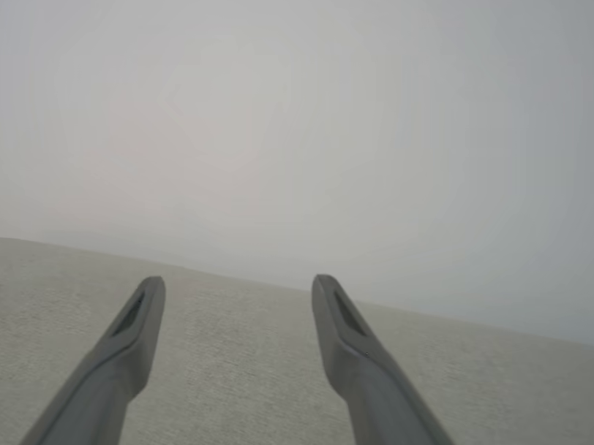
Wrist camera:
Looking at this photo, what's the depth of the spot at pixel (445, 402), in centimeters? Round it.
29
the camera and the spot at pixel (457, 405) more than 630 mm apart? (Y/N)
N.
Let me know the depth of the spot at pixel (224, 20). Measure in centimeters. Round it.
45
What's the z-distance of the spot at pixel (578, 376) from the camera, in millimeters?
334
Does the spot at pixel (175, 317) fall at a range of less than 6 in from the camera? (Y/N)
N.
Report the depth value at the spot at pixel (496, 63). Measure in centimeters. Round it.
44
